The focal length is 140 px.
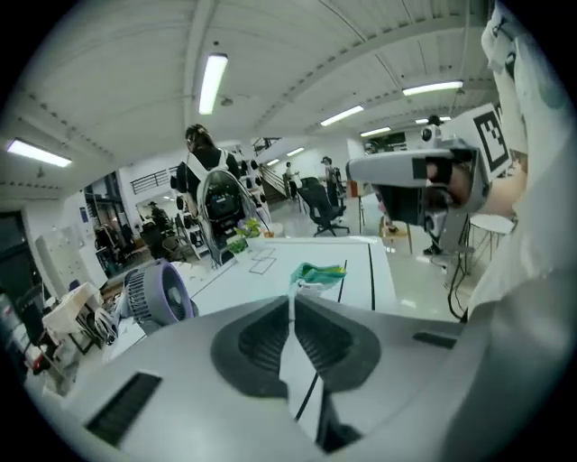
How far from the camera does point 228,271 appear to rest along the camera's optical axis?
475mm

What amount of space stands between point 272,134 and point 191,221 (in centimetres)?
332.0

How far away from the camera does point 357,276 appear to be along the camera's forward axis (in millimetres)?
319

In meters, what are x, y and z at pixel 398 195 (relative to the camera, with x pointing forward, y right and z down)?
(0.128, 0.125, -0.040)

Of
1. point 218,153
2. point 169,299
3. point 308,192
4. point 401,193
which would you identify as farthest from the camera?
point 308,192

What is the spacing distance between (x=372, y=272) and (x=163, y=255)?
346.8 cm

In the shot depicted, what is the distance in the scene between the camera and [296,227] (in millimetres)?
3230

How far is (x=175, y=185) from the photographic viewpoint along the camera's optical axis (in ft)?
6.85

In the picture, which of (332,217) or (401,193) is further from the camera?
(332,217)

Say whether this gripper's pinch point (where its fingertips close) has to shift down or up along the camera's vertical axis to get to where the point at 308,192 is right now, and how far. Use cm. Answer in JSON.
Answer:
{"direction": "up", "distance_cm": 59.4}

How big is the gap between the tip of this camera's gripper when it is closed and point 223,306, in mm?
313

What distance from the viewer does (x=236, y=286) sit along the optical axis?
38.7 cm

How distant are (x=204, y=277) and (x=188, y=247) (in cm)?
257.0

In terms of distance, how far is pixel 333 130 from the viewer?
4230mm

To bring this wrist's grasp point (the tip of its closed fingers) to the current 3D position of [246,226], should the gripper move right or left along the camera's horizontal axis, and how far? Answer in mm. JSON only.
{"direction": "left", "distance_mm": 192}

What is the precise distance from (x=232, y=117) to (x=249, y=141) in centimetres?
90.6

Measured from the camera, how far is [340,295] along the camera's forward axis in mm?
281

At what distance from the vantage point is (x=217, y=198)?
2.448 ft

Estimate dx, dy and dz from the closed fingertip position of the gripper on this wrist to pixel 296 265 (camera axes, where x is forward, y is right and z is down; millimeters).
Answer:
(325, 14, 63)

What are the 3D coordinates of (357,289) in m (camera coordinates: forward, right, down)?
(0.282, 0.158, 0.138)

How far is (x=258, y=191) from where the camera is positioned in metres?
3.18

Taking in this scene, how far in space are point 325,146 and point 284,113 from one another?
7.373 ft

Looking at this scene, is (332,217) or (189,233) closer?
(332,217)

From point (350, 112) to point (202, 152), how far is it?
348.4cm

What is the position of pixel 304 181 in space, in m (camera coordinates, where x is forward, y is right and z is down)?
(1.872, 0.213, -0.690)

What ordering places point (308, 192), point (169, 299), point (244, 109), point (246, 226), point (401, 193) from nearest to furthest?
1. point (401, 193)
2. point (169, 299)
3. point (246, 226)
4. point (308, 192)
5. point (244, 109)

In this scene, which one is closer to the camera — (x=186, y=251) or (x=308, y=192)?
(x=308, y=192)
